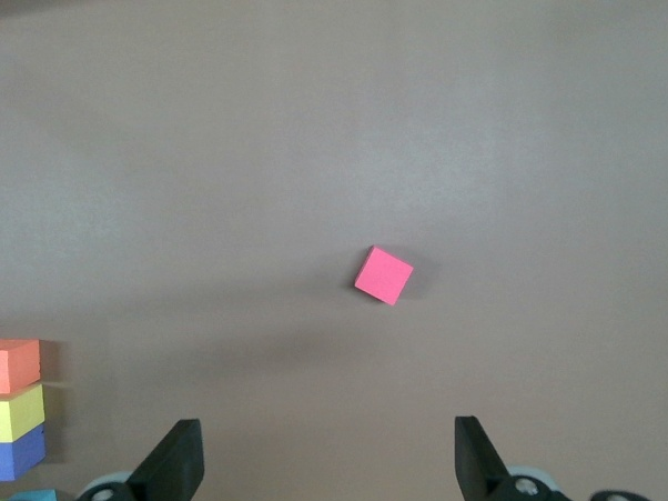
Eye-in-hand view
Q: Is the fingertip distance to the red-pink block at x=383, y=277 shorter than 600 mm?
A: yes
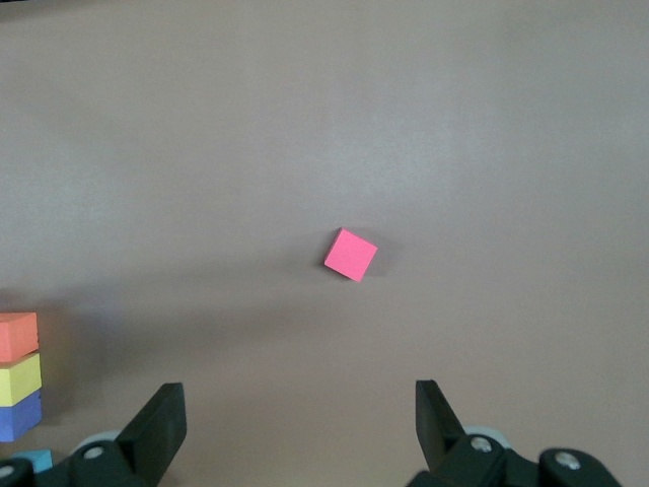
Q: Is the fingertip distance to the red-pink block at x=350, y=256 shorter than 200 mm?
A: no
